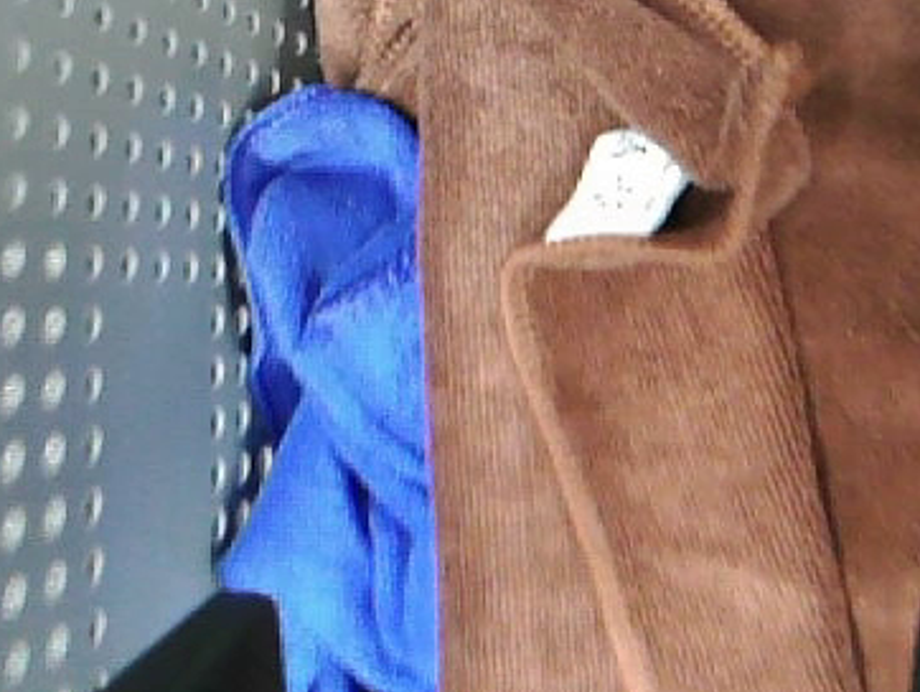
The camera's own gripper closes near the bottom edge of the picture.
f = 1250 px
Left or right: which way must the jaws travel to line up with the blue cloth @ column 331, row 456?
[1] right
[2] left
[2] left
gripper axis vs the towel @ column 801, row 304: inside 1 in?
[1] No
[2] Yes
[1] No
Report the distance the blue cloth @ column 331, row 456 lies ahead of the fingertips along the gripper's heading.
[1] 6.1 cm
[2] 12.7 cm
[2] 12.7 cm
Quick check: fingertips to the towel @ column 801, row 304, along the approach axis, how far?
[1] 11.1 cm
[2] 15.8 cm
[1] 11.1 cm
